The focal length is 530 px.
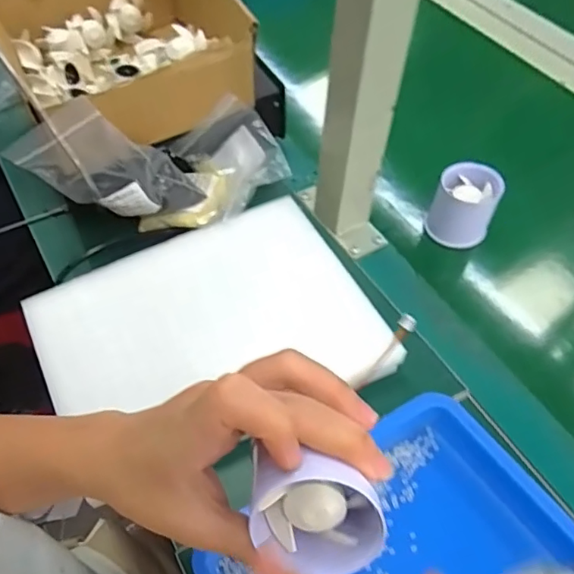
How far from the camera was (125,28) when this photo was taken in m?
0.607

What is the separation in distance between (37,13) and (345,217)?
15.44 inches

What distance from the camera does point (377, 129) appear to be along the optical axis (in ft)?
1.529

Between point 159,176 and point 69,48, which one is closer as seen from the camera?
point 159,176

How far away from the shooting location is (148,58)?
0.498 metres

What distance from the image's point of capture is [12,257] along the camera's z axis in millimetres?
789

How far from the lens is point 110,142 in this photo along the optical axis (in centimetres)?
45.3

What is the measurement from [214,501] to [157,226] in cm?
35.5

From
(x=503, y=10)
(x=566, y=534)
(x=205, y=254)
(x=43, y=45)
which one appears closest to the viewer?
(x=566, y=534)

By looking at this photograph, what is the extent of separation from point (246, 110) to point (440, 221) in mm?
209

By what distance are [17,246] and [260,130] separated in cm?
46.6

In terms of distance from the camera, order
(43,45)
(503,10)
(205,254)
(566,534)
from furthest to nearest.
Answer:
(503,10) > (43,45) > (205,254) > (566,534)

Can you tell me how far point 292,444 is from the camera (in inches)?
7.32

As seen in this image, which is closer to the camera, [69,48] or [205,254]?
[205,254]

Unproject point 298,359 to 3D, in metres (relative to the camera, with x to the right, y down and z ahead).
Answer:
(0.003, 0.032, 0.224)

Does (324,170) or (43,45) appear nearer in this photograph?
(324,170)

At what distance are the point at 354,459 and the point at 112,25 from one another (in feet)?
1.861

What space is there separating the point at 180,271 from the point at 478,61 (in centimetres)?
74.7

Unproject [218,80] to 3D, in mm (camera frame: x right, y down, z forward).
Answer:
(-64, -172, 496)

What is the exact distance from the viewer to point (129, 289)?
1.499ft

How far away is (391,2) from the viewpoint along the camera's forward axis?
387 millimetres

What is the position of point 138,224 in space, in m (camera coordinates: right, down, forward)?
(-0.148, -0.057, 0.521)

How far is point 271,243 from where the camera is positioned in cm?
47.4
